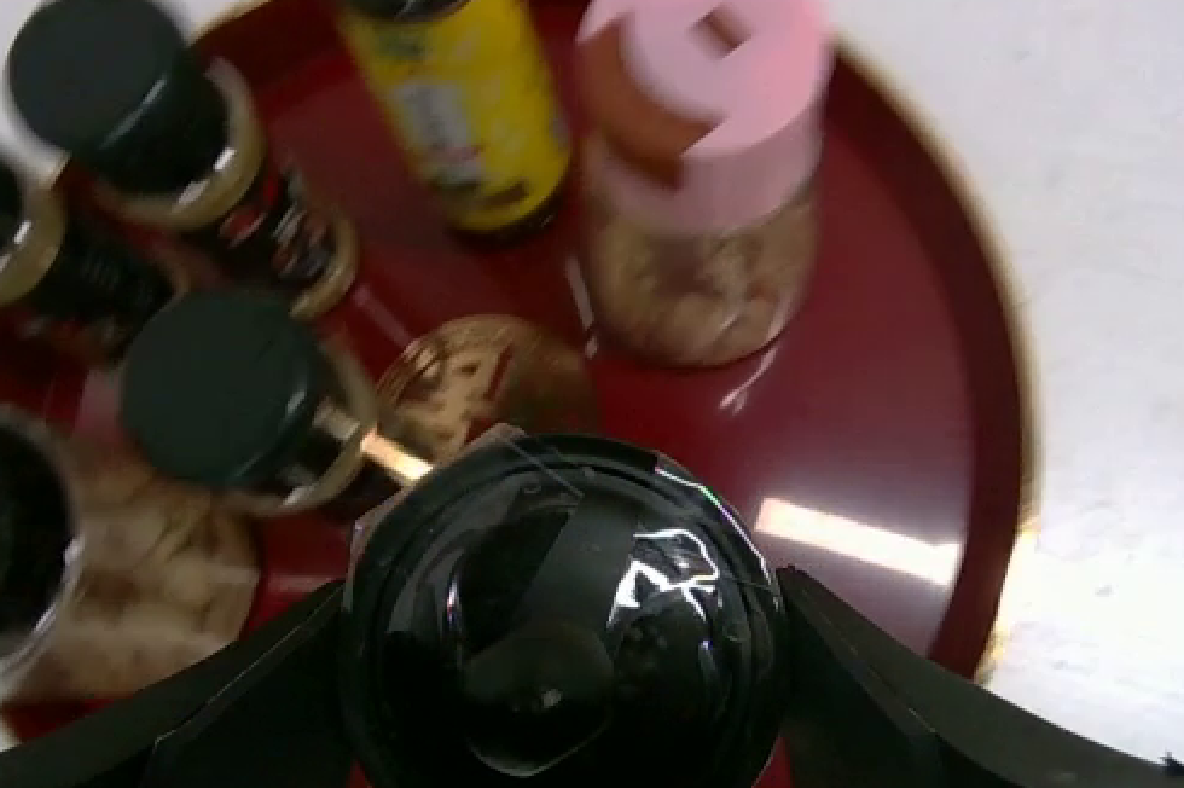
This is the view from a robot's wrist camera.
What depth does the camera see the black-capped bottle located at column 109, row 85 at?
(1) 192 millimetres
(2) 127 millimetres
1

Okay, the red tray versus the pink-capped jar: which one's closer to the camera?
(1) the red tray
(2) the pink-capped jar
2

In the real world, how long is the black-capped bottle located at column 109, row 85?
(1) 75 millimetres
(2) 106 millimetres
2

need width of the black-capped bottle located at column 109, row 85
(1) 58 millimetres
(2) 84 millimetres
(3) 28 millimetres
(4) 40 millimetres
4

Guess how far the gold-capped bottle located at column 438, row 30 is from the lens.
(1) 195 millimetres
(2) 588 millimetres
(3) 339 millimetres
1

